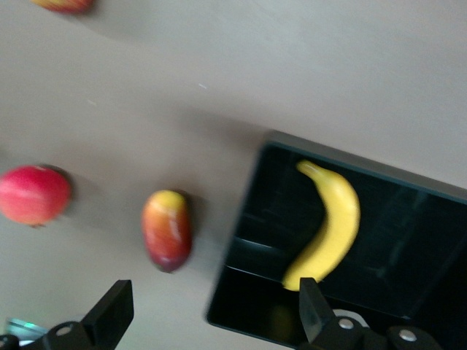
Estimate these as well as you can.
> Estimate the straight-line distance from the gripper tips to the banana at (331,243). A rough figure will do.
approx. 23 centimetres
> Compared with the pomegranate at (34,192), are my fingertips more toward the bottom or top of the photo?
bottom
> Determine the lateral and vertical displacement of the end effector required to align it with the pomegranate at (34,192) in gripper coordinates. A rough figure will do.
left: 24 centimetres and up: 3 centimetres
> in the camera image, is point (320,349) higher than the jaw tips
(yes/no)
no
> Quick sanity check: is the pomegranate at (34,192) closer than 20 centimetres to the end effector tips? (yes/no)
no
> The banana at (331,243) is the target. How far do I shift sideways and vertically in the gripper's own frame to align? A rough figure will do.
right: 13 centimetres and down: 4 centimetres
